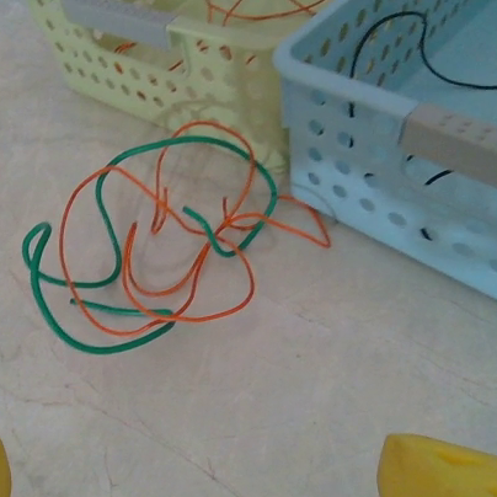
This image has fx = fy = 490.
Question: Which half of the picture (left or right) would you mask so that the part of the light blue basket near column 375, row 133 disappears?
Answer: Right.

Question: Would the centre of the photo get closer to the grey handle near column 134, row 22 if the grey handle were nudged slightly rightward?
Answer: Yes.

